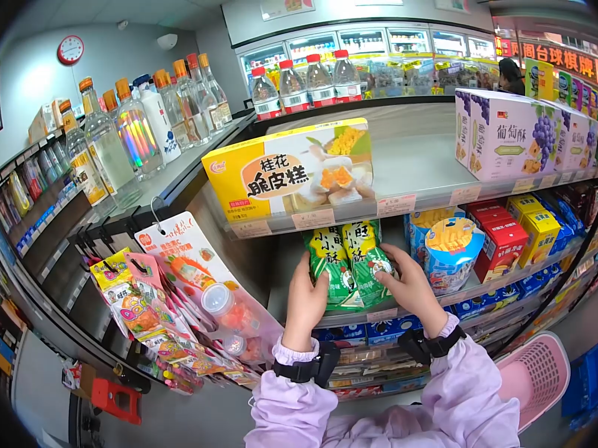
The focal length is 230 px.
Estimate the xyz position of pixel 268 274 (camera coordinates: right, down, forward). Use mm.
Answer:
(-71, 117, 526)

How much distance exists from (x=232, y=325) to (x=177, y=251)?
0.112m

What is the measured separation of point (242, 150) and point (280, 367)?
29.4cm

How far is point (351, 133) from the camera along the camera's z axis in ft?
0.785

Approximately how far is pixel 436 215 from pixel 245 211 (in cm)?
33.8

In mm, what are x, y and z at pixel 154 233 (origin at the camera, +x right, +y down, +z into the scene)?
(-167, 11, 228)

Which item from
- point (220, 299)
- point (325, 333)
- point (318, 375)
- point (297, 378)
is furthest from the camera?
point (325, 333)

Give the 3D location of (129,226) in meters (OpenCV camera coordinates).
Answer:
(-0.215, 0.005, 0.232)

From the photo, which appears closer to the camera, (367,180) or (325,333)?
(367,180)

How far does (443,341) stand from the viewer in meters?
0.243

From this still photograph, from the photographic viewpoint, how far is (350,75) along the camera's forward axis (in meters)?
0.423

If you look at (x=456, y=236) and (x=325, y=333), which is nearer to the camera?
(x=456, y=236)

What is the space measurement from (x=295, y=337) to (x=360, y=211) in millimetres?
192

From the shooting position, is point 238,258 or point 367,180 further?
point 238,258

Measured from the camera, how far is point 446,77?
1.700 feet

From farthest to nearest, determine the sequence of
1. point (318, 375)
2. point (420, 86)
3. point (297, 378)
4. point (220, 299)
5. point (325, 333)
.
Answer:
point (420, 86), point (325, 333), point (318, 375), point (297, 378), point (220, 299)

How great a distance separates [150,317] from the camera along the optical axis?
0.951ft

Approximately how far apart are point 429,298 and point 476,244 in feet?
0.431

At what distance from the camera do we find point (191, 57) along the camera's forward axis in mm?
467

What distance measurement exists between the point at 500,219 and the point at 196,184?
0.507 meters

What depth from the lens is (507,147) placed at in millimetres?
216

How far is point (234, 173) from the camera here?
0.932 feet

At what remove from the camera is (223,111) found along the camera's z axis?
62.6cm
